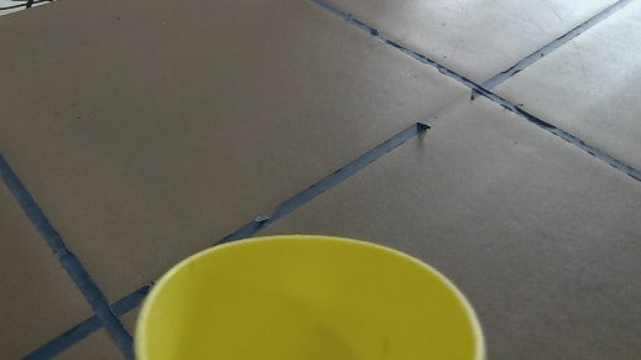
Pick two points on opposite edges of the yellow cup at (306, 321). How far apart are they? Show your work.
Actual span ≈ 8.0 cm
Edges: (139, 321), (477, 321)
Apparent span = 477 - 139 = 338 px
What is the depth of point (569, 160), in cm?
47.5
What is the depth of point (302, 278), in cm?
15.7
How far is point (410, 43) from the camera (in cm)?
62.1
